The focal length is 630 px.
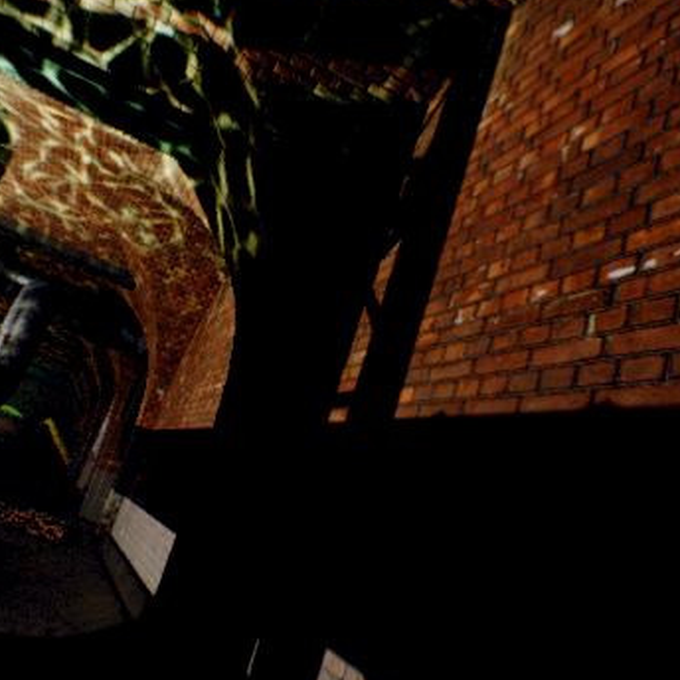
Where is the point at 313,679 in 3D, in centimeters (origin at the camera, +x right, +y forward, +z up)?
(-14, 278, -145)

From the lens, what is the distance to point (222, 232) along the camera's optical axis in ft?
18.9

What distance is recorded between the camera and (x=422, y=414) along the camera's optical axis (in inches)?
114

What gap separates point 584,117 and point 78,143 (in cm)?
569

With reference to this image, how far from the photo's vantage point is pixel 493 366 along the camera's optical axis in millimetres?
2578

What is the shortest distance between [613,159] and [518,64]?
1267 mm

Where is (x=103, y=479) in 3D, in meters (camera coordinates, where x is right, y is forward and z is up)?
(-5.06, 12.90, -2.95)

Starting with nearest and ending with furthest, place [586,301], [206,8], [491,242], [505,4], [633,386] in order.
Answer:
[633,386] < [586,301] < [491,242] < [505,4] < [206,8]

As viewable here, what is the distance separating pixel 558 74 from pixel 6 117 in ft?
19.8

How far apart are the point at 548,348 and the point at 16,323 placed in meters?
8.97

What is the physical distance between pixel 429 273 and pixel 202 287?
6157mm

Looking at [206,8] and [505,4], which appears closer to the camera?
[505,4]

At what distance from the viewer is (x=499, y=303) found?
8.92 feet

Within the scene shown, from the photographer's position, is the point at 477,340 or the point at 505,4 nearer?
the point at 477,340

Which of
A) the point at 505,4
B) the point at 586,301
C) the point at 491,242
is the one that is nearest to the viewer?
the point at 586,301

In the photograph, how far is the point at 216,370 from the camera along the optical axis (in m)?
6.99

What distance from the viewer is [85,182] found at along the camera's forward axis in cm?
762

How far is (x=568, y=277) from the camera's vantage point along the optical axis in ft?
7.91

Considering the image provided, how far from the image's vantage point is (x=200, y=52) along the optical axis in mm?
4452

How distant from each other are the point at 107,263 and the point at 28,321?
1.54 m

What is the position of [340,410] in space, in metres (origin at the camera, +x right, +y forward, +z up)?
(-0.02, 3.64, -0.39)

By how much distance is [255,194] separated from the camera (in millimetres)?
4883

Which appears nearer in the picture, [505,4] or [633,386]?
[633,386]
